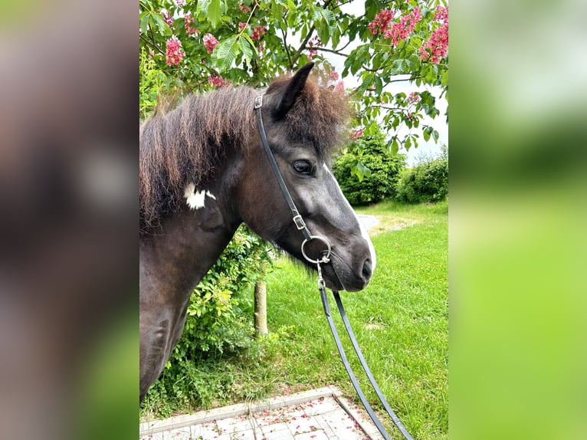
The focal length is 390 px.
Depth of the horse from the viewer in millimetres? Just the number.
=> 963
